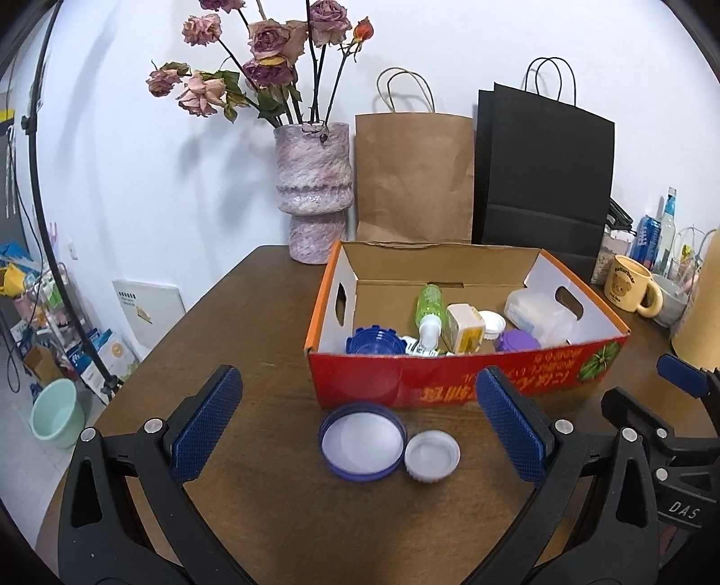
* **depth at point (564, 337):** 26.9 centimeters
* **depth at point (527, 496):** 13.2 centimeters
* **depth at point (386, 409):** 20.4 centimeters
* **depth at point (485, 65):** 34.4 centimeters
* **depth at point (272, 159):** 49.8 centimeters
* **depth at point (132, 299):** 77.2 centimeters
